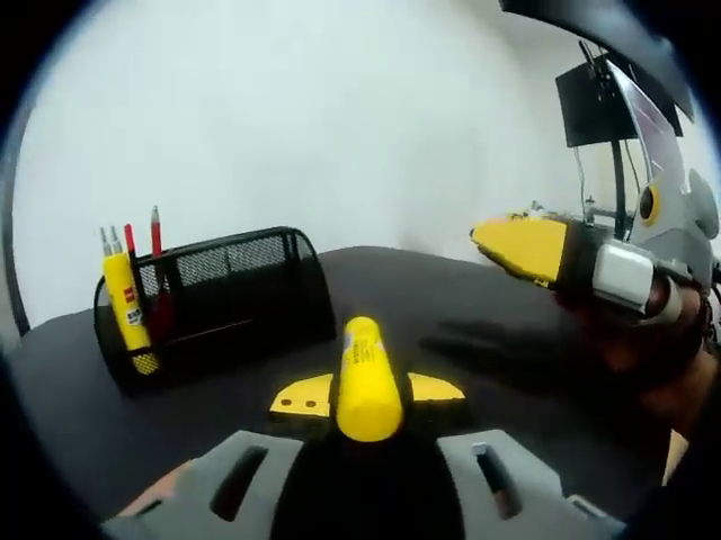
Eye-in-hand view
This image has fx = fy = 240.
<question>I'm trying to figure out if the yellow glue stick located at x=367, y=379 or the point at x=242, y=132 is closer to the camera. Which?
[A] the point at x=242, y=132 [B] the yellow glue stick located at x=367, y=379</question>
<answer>B</answer>
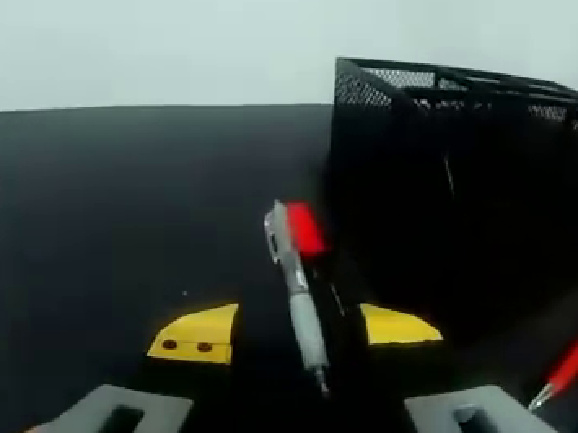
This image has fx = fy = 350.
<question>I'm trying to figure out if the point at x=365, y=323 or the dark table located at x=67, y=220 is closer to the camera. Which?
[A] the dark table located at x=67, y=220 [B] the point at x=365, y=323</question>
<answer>B</answer>
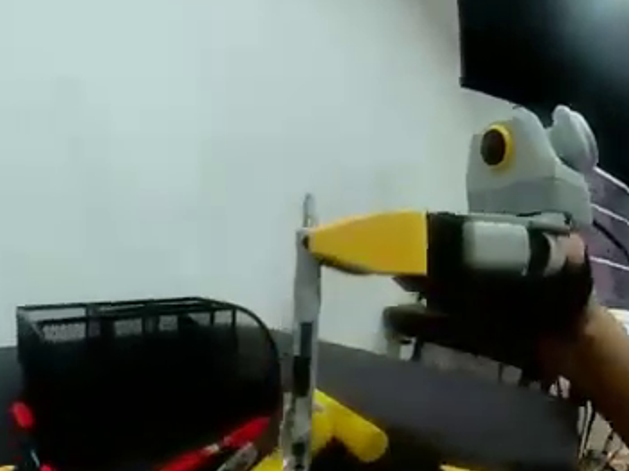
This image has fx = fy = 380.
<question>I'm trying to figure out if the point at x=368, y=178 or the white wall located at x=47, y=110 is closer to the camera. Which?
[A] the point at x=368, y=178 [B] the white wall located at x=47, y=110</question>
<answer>B</answer>
